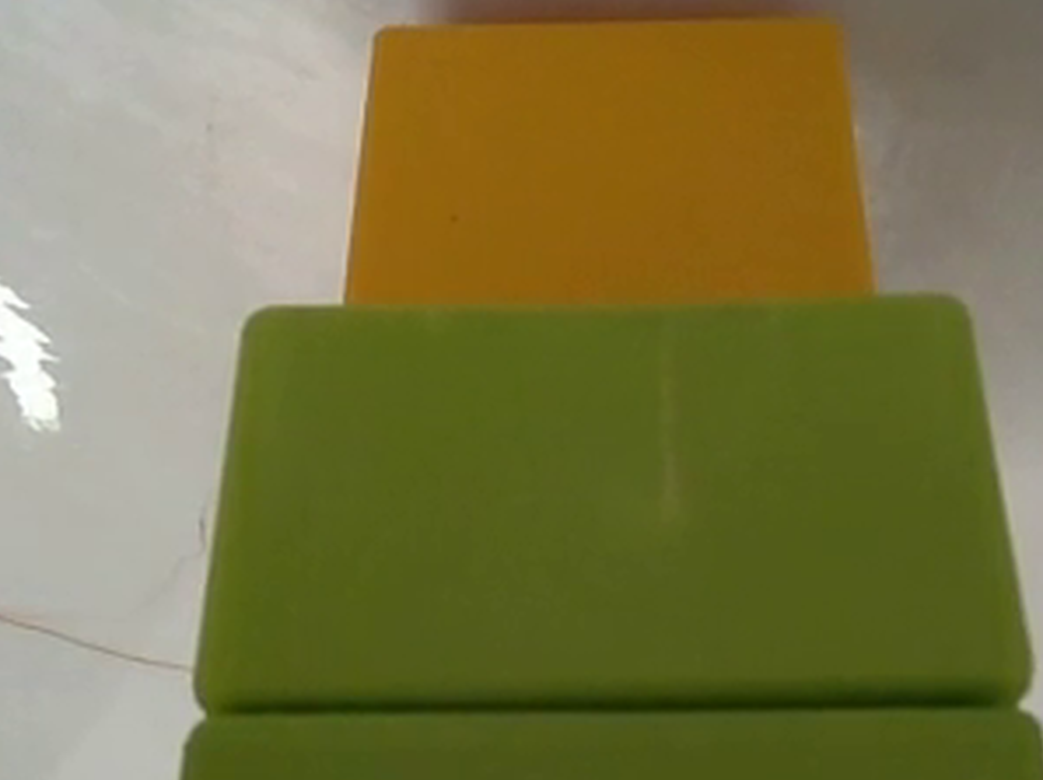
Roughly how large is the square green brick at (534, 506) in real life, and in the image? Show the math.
Actual size ~ 3.6 cm
Edge pixels: (222, 512), (999, 499)
Size in the image = sqrt((999 - 222)**2 + (512 - 499)**2) = 777 px
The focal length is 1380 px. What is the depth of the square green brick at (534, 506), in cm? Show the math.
Distance = focal length * actual size / size in the image = 1380 * 3.6 / 777 = 6.4 cm
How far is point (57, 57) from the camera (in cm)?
10.4
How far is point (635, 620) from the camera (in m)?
0.061
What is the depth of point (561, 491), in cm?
6.4
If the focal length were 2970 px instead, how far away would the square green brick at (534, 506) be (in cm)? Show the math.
Distance = focal length * actual size / size in the image = 2970 * 3.6 / 777 = 13.8 cm
